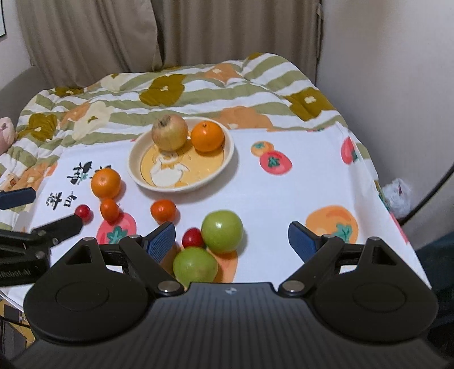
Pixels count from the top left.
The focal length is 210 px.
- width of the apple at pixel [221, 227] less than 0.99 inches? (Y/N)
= N
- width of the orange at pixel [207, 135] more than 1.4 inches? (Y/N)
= Y
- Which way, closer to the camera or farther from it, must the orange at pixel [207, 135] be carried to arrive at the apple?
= closer
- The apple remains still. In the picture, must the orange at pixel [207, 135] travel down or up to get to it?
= down
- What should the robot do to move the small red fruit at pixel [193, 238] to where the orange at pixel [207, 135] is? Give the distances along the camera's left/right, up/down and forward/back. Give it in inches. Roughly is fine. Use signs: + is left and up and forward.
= 0, 6, 4
